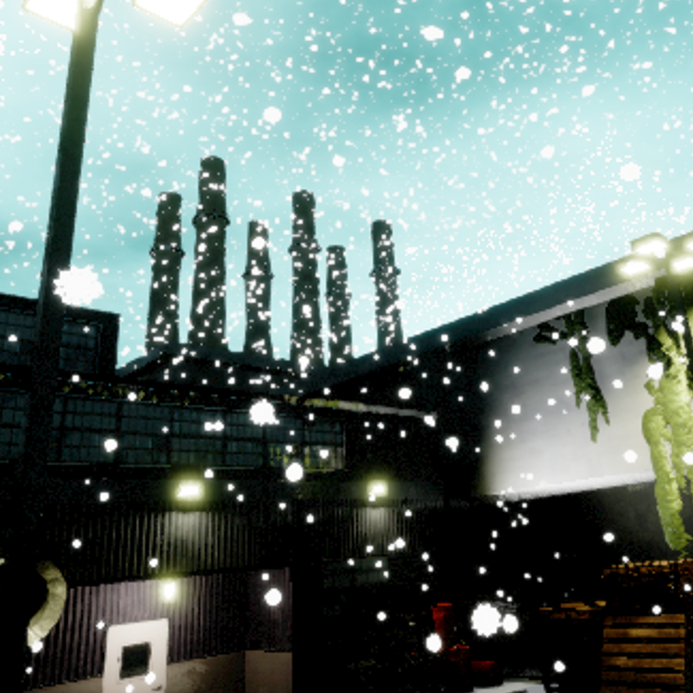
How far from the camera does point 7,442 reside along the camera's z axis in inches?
582

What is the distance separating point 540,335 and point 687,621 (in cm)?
935

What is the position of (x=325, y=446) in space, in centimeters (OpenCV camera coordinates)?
(-49, 274, 1993)

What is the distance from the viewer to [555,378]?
21.0m

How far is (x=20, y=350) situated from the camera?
18308 mm

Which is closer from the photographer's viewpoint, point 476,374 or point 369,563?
point 369,563

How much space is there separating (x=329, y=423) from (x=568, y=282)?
8219mm

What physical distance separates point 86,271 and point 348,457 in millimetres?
18122

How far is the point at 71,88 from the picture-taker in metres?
6.77

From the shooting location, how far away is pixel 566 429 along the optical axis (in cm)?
2050

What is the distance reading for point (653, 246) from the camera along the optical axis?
15560 millimetres

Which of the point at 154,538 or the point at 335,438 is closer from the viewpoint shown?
the point at 154,538

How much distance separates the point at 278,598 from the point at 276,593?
3 cm

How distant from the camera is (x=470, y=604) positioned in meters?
22.5

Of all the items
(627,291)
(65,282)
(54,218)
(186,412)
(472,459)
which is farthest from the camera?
(472,459)

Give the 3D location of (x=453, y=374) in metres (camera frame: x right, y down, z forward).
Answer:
(3.91, 0.90, 24.31)

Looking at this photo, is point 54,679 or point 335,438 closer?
point 54,679

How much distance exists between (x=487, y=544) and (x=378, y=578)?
8.53 m

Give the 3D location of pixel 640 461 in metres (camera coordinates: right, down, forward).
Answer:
(8.19, 3.12, 18.57)

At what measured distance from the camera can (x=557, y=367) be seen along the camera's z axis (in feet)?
68.8

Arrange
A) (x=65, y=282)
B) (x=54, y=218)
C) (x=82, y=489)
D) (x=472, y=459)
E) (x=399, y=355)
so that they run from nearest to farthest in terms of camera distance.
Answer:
(x=65, y=282)
(x=54, y=218)
(x=82, y=489)
(x=472, y=459)
(x=399, y=355)

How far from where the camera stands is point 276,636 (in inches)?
715

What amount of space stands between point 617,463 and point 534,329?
499cm
